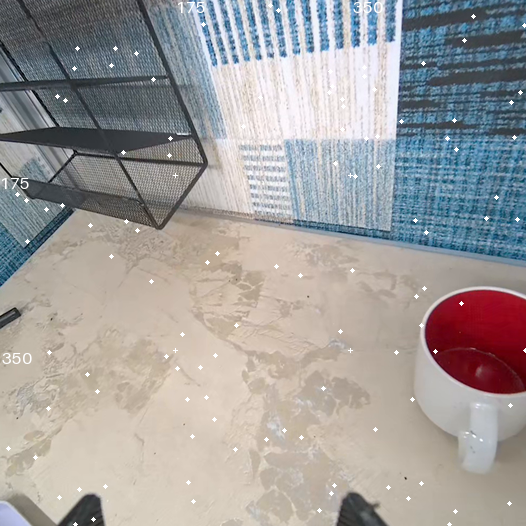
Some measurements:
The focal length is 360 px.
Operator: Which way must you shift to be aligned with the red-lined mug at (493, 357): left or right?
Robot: For the red-lined mug at (493, 357), it's right.
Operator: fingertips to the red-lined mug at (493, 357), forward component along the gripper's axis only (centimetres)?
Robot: 19.3 centimetres.
